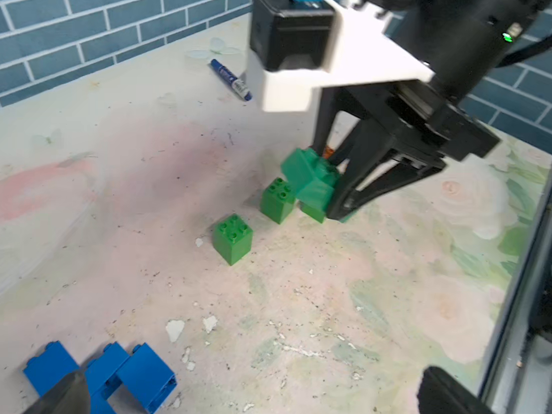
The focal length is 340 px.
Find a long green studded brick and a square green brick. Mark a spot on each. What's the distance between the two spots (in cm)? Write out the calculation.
Long green studded brick: at (232, 232), depth: about 36.9 cm
Square green brick: at (312, 176), depth: about 22.9 cm
Offset across the image: about 8.4 cm
Depth offset = 36.9 - 22.9 = 14.0 cm
Straight-line distance = sqrt(offset across the image^2 + depth offset^2) = sqrt(8.4^2 + 14.0^2) = 16.3 cm
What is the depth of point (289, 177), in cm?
24.6
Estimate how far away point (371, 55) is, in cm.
15.7
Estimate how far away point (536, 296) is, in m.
0.40
